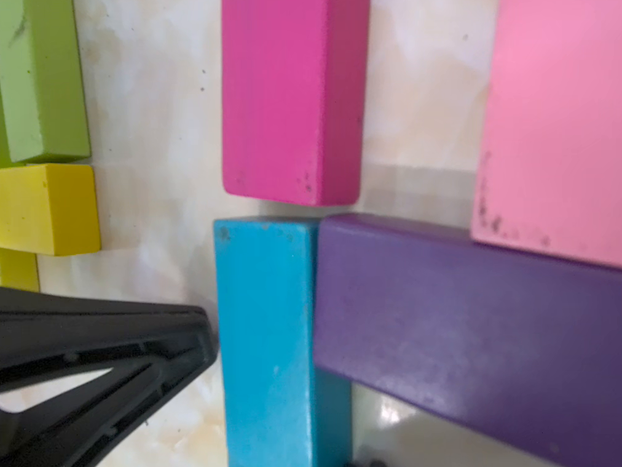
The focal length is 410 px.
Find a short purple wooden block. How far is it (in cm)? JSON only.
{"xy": [551, 352], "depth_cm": 6.0}
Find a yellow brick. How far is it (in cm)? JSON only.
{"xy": [42, 203], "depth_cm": 14.4}
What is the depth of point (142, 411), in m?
0.11
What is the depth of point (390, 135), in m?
0.09
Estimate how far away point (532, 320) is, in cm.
6.1
